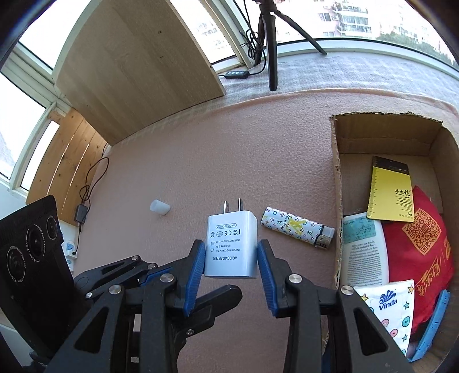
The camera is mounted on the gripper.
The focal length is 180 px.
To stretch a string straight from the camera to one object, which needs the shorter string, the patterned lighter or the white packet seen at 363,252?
the white packet

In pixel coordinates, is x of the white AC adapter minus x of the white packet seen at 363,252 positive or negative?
negative

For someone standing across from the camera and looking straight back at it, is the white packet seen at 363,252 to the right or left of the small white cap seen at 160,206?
left

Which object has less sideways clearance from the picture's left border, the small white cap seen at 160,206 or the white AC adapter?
the small white cap

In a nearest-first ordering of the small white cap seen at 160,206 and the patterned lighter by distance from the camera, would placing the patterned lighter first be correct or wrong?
correct

